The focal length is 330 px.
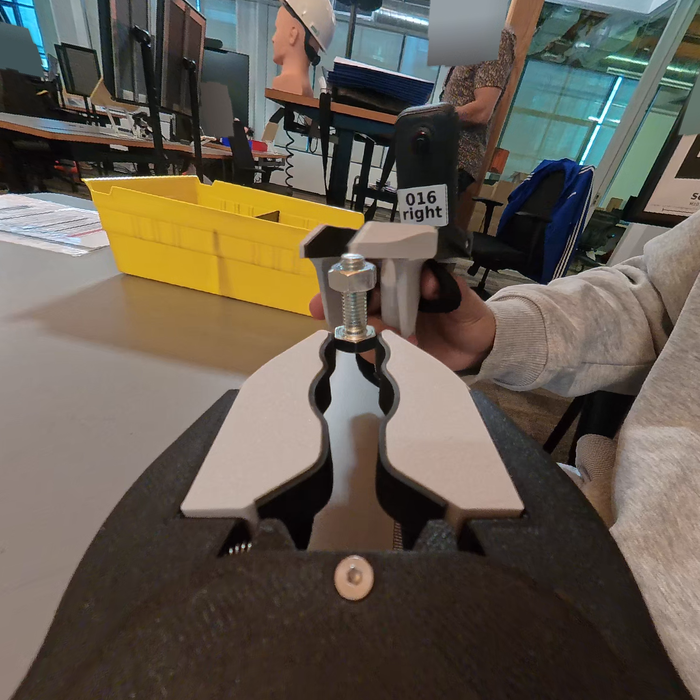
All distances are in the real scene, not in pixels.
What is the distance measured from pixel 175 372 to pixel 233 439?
0.750 feet

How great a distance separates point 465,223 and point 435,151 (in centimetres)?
266.4

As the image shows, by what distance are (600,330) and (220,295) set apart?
0.416 m

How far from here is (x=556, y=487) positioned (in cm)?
6.6

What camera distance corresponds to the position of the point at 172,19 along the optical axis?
106.1cm

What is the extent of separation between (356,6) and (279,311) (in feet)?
11.001

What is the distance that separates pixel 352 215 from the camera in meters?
0.513

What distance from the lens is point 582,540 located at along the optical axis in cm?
5.6

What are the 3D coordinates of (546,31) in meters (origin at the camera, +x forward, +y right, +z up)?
(4.142, 2.491, 4.043)

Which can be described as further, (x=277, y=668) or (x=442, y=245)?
(x=442, y=245)

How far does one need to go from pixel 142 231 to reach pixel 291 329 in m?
0.199

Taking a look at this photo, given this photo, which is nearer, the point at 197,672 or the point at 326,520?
the point at 197,672

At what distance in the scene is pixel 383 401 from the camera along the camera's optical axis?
108mm

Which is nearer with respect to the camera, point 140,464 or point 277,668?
point 277,668

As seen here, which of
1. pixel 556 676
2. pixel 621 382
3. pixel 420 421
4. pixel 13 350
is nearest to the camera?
pixel 556 676

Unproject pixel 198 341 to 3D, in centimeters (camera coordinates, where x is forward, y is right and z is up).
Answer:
(32.0, -14.5, 0.8)

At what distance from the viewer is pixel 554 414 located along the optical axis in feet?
5.116

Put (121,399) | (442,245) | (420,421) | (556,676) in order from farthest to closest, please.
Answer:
(121,399) > (442,245) > (420,421) > (556,676)

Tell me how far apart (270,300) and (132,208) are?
16.9cm

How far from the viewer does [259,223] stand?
0.346m

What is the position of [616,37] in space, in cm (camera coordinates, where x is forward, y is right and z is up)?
(377.8, 310.6, 364.8)

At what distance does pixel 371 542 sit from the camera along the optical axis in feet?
0.588

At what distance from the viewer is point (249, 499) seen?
0.065 m
